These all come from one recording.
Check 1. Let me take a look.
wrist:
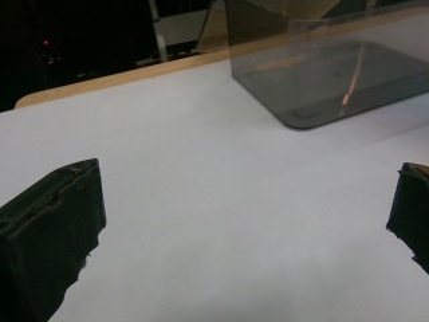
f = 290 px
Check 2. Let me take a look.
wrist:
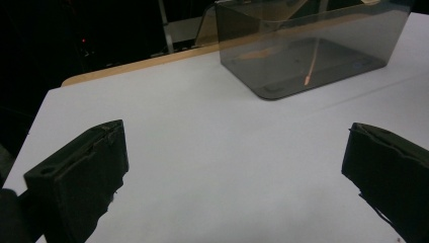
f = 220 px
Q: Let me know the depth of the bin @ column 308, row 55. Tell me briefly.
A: The bin @ column 308, row 55 sits 26.0 cm from the camera.
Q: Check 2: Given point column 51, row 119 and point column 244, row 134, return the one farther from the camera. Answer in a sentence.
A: Between point column 51, row 119 and point column 244, row 134, the one lying at greater depth is point column 51, row 119.
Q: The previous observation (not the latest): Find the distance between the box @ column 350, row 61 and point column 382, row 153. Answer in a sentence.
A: The Euclidean distance from the box @ column 350, row 61 to point column 382, row 153 measures 8.1 cm.
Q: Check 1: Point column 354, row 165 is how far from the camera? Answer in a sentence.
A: Point column 354, row 165 lies at roughly 22.9 cm from the camera.
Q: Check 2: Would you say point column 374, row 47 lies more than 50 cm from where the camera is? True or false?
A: False
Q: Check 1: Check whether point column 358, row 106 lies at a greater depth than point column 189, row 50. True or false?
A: False
